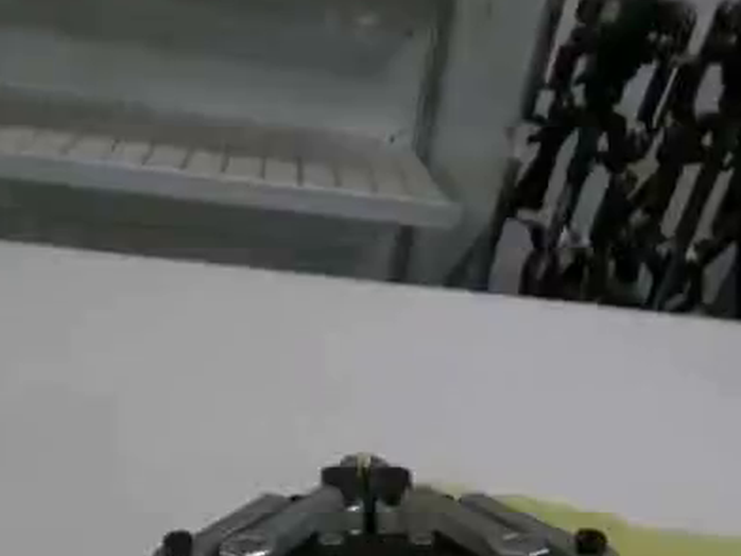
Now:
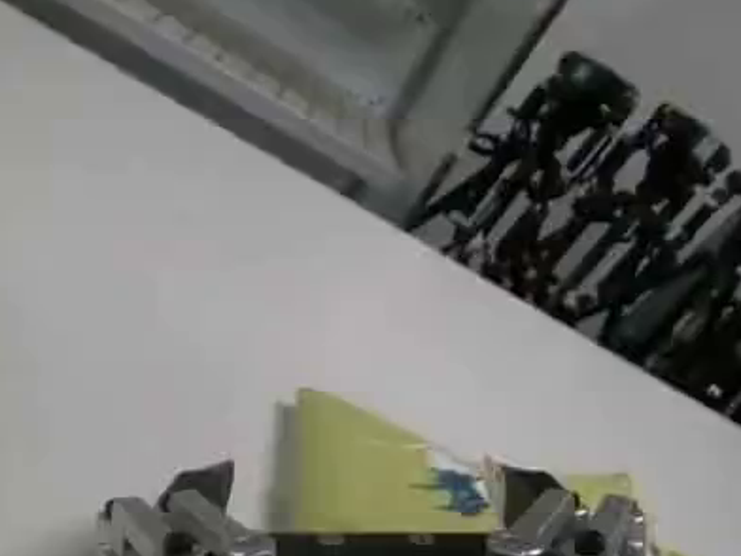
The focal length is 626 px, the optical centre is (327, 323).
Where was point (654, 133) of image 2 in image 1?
[723, 39]
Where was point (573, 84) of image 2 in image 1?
[604, 26]
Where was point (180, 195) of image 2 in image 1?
[244, 406]
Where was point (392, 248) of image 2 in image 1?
[514, 331]
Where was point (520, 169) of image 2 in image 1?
[582, 140]
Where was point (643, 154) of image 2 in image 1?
[715, 66]
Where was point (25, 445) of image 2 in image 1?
out of view
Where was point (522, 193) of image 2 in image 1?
[596, 166]
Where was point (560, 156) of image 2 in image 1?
[621, 108]
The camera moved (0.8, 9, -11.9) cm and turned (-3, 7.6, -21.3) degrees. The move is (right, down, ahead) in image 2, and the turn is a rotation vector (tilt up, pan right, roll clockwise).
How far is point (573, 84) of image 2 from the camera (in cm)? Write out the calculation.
In image 1: (604, 26)
Lens distortion: small
With the camera's turn undone = (604, 26) rotated by (3, -7.6, 21.3) degrees = (606, 107)
Parallax in x = 606 − 573 = 33 px
Pixels from centre = 606 − 327 = 279 px
Depth = (focal length × move right − pixels from centre × move ahead) / parallax = (626 × 0.8 − 279 × (-11.9)) / 33 = (500.8 − (-3320.1)) / 33 = 3820.9 / 33 = 115.8 cm
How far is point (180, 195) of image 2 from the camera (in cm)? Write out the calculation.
In image 1: (244, 406)
Lens distortion: small
With the camera's turn undone = (244, 406) rotated by (3, -7.6, 21.3) degrees = (141, 323)
Parallax in y = 323 − 195 = 128 px
Pixels from centre = 323 − 323 = 0 px
Depth = (focal length × move down − pixels from centre × move ahead) / parallax = (626 × 9 − 0 × (-11.9)) / 128 = (5634 − 0) / 128 = 5634 / 128 = 44.0 cm
